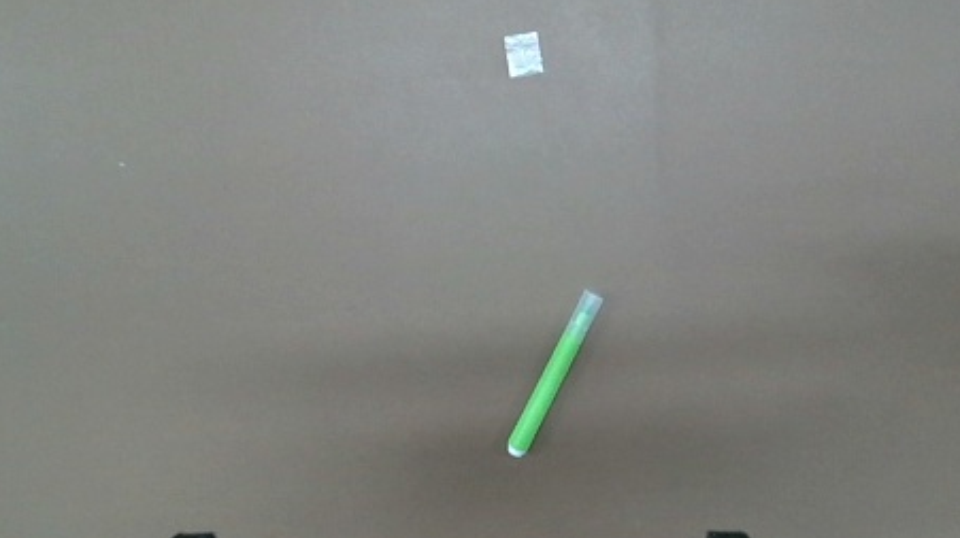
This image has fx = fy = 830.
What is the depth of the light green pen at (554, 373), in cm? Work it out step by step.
Physical span ~ 13.2 cm
Endpoints: (513, 456), (594, 295)
Span in the image = sqrt((594 - 513)**2 + (456 - 295)**2) = 180 px
Distance from the camera = focal length * physical span / span in the image = 830 * 13.2 / 180 = 60.9 cm
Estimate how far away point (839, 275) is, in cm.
58.8
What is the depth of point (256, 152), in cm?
59.6
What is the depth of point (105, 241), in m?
0.61
